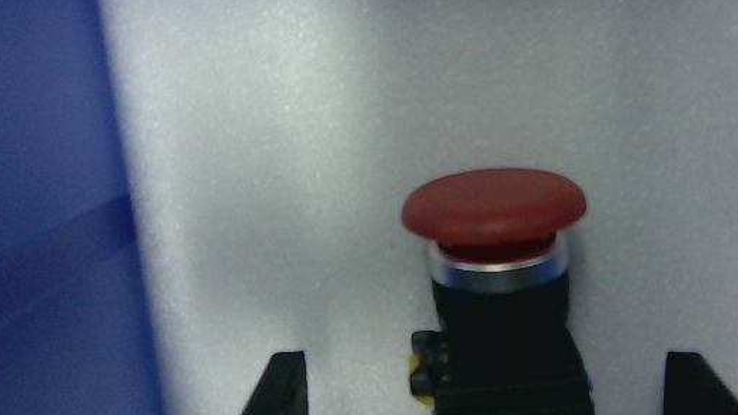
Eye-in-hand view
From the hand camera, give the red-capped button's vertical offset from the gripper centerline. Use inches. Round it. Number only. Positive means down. -2
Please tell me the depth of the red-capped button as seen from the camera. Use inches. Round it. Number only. 5
